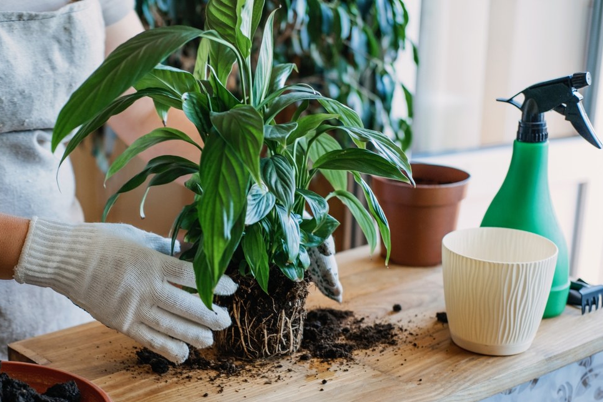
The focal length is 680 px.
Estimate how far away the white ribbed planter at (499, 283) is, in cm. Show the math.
Edges: (499, 227), (499, 355)
Physical size ≈ 16.9 cm
Size in the image = 355 − 227 = 128 px
Depth = focal length × physical size ÷ size in the image = 680 × 16.9 ÷ 128 = 89.8 cm
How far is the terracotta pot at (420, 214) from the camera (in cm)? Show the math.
Edges: (420, 162), (420, 267)
Physical size ≈ 19.0 cm
Size in the image = 267 − 162 = 105 px
Depth = focal length × physical size ÷ size in the image = 680 × 19.0 ÷ 105 = 123.0 cm
